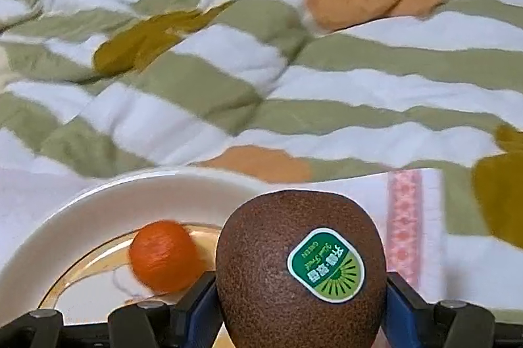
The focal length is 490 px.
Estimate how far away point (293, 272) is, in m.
0.118
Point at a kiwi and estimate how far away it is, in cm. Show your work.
Location: (301, 291)
Edges: (218, 295), (387, 284)
Size in pixels = sqrt((387 - 218)^2 + (295 - 284)^2) = 169 px
True size ≈ 4.4 cm
Depth = focal length * true size / size in pixels = 490 * 4.4 / 169 = 12.8 cm
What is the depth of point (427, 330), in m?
0.101
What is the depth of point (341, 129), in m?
0.544
